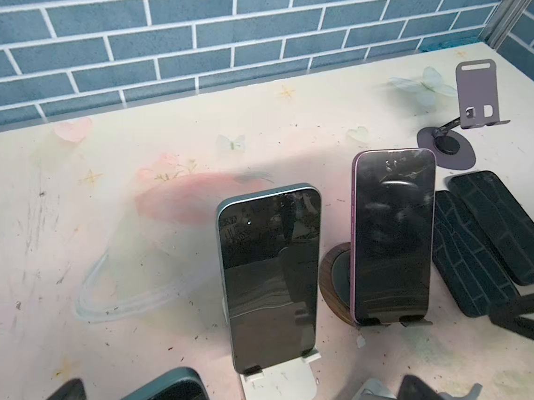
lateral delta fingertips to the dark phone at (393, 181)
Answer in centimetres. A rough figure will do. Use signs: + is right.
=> 13
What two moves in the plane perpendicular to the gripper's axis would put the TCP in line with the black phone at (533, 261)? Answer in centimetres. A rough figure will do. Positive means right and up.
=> [34, -13]
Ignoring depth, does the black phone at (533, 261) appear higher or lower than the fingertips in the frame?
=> higher
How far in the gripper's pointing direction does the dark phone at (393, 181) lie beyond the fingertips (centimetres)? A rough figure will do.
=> 18
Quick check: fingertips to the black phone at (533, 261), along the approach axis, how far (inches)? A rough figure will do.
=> 9
